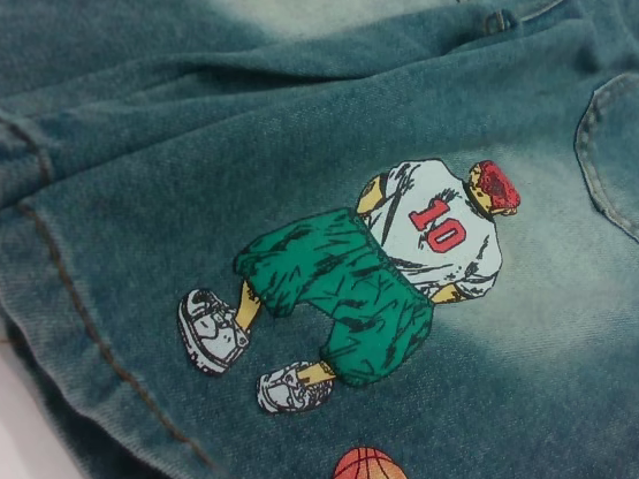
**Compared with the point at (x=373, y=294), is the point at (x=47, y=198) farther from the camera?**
Nope

